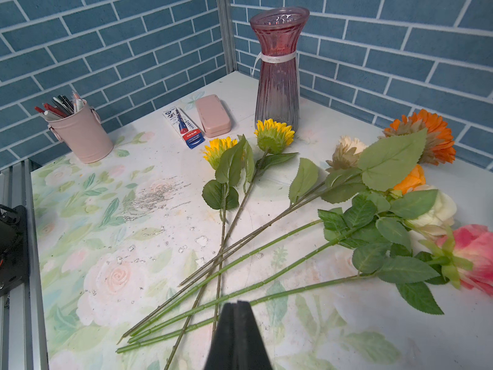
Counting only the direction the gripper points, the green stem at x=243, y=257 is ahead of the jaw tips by 180 millimeters.
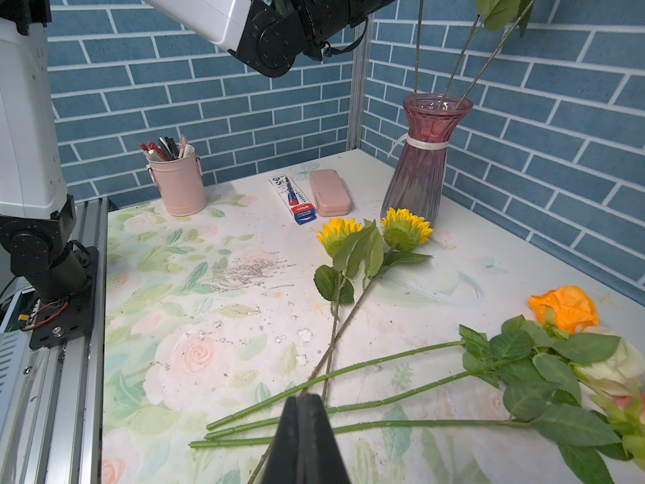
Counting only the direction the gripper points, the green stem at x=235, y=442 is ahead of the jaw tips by 107 millimeters.
